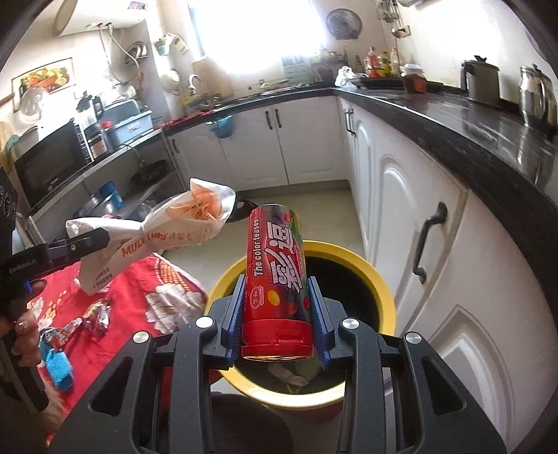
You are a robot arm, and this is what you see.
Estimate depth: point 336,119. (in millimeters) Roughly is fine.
1162 millimetres
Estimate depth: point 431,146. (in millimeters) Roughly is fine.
141 millimetres
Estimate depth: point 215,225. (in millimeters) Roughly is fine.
167 millimetres
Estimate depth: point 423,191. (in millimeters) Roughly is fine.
234 millimetres
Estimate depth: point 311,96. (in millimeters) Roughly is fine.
1102 millimetres
